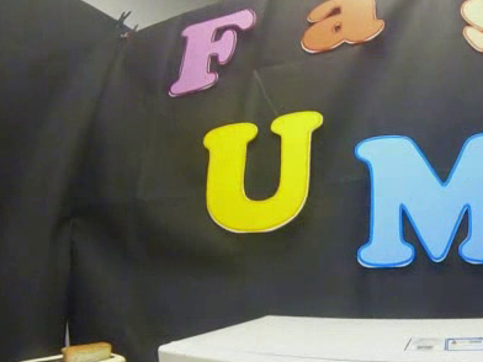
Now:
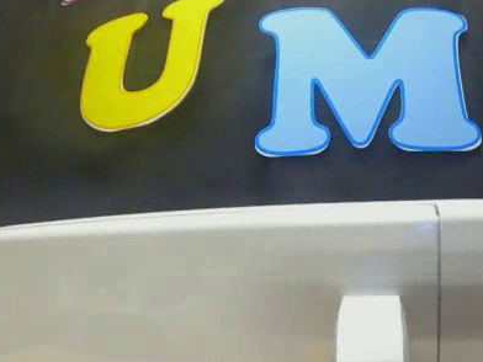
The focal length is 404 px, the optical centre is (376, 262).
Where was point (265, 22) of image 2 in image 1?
[360, 149]
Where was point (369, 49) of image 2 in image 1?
[443, 177]
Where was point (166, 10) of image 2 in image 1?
[274, 124]
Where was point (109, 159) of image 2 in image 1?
[237, 255]
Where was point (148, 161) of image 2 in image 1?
[269, 260]
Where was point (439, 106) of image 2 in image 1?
out of view
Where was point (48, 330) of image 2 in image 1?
out of view
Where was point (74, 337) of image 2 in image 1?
out of view
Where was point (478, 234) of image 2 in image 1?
out of view
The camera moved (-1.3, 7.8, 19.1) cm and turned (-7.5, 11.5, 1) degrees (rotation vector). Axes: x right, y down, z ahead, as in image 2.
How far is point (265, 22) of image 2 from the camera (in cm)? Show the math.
Same point in image 1: (360, 149)
Lens distortion: too large to triangulate
Estimated depth ≈ 51.5 cm
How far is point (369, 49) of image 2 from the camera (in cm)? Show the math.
Same point in image 1: (443, 177)
Lens distortion: too large to triangulate
Estimated depth ≈ 51.9 cm
